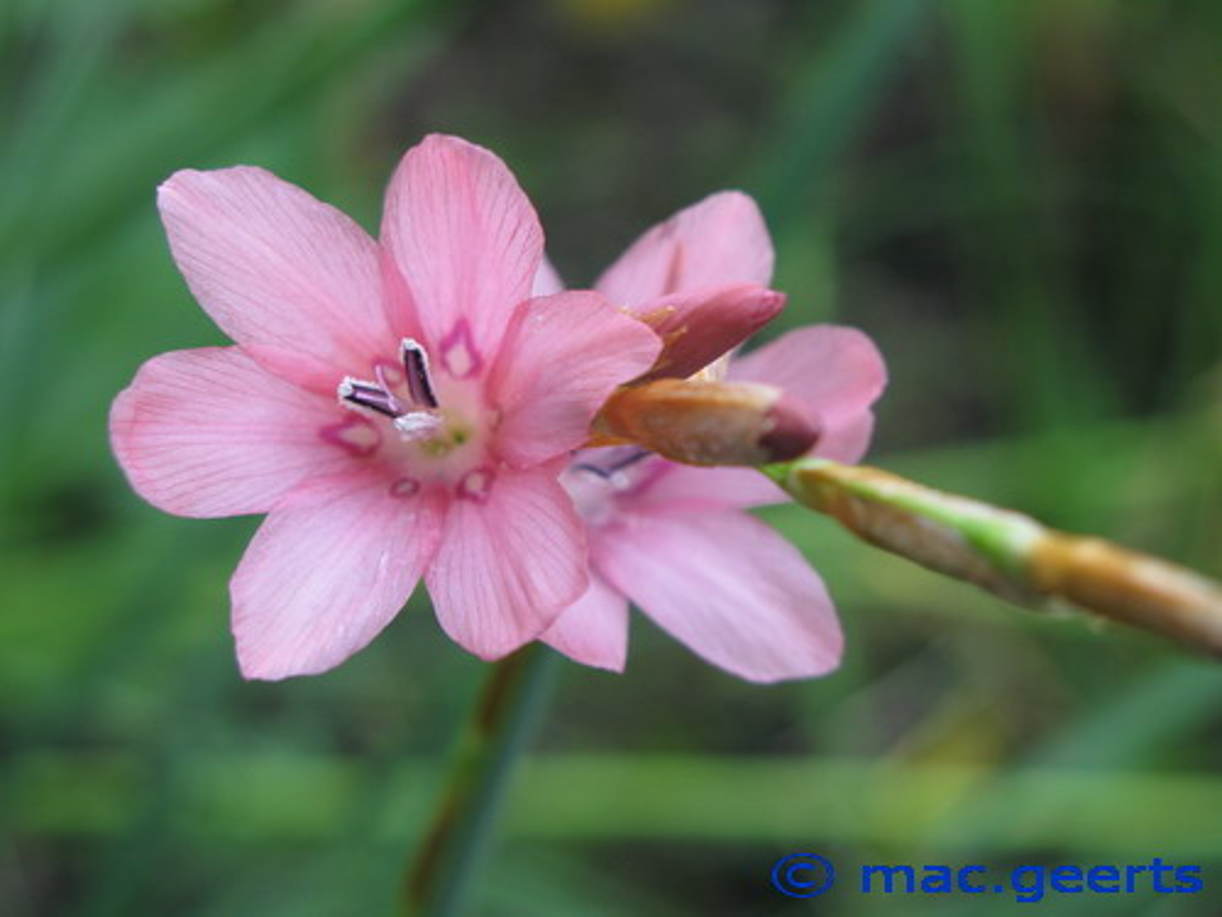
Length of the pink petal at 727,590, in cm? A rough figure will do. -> 2
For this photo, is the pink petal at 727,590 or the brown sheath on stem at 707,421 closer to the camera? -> brown sheath on stem
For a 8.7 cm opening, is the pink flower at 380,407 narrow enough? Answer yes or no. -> Yes.
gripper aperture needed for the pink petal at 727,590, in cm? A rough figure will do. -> 1
